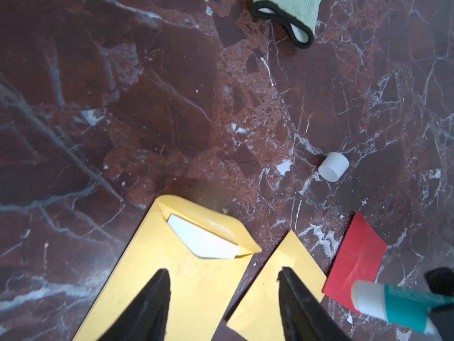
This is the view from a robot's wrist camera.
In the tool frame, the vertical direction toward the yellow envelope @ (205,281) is down.
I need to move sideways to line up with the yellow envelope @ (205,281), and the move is 17 millimetres to the left.
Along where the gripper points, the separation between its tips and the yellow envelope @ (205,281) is 49 millimetres.
